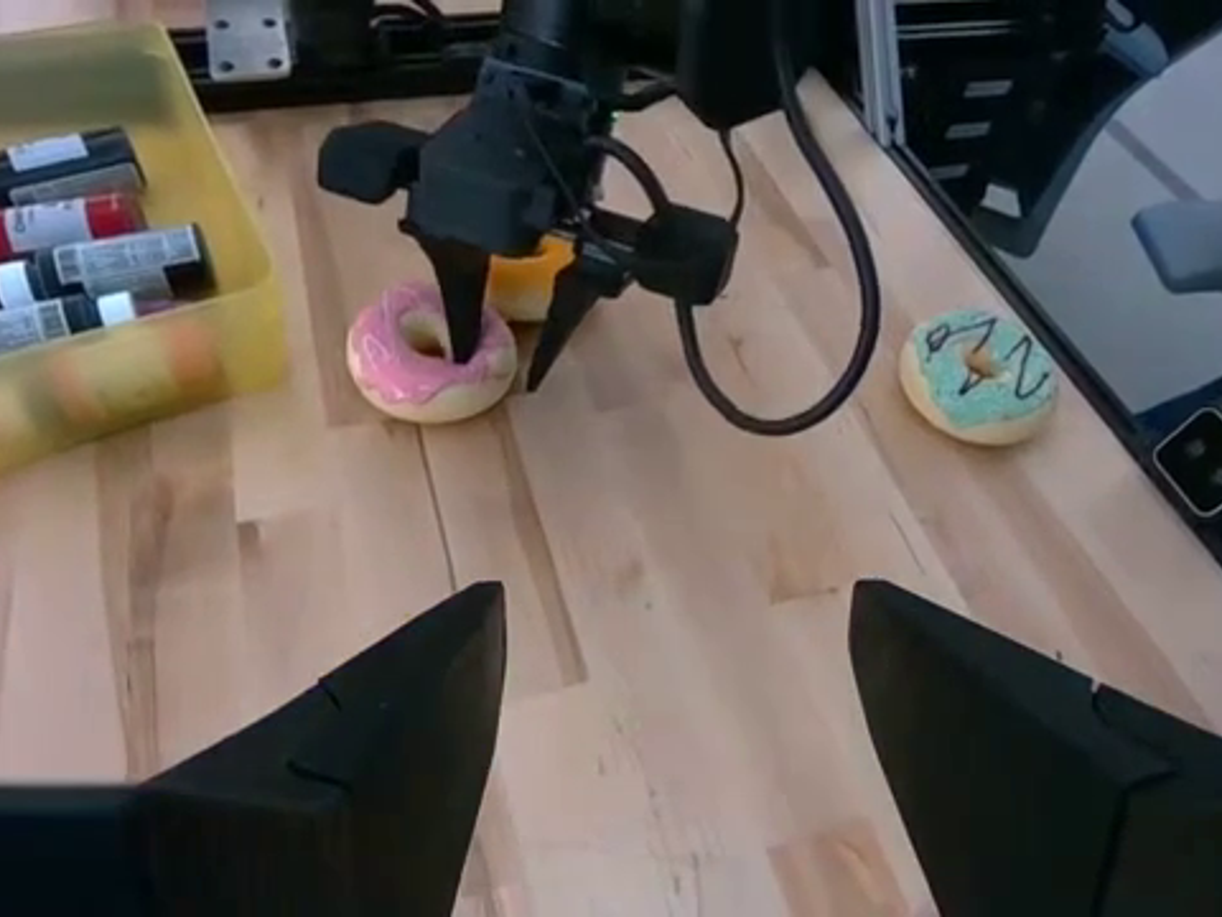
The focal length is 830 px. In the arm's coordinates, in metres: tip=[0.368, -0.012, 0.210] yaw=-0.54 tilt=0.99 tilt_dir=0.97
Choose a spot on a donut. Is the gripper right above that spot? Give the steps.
Donut: at (973, 365)
Where the gripper would land: (583, 898)
Gap right in the image: about 0.196 m
Gap up in the image: about 0.246 m
Image right, in the arm's axes = (cos(yaw), sin(yaw)) = (cos(-0.54), sin(-0.54)) = (0.858, -0.514)
Image up, in the arm's axes = (-sin(yaw), cos(yaw)) = (0.514, 0.858)
Move = gap right * image right + gap up * image up = 0.196 * (0.858, -0.514) + 0.246 * (0.514, 0.858) = (0.295, 0.110) m
New position = tip + move = (0.368, -0.012) + (0.295, 0.110) = (0.663, 0.098) m
Distance to move = sqrt(0.295^2 + 0.110^2) = 0.315 m
Lined up (within 0.02 m)? 0.315 >= 0.02, so no
